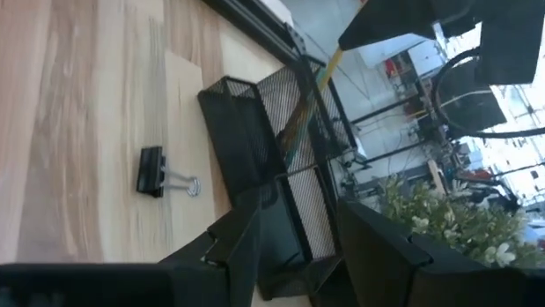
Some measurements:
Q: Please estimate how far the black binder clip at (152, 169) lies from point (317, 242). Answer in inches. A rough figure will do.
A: 9 inches
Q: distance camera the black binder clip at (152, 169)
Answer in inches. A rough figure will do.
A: 8 inches
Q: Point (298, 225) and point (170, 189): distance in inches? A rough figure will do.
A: 7 inches
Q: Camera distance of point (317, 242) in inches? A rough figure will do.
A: 14 inches
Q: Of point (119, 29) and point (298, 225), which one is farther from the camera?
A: point (298, 225)
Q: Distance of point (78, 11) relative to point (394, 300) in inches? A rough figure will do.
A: 10 inches
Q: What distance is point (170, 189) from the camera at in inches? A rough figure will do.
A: 9 inches
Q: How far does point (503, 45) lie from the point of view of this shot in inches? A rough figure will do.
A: 8 inches
